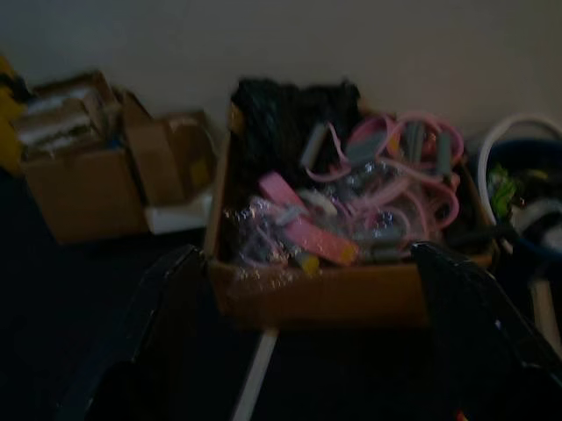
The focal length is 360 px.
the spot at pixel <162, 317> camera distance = 3 inches.
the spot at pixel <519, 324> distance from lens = 3 inches.
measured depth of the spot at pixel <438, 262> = 4 inches.
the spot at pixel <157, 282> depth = 3 inches.
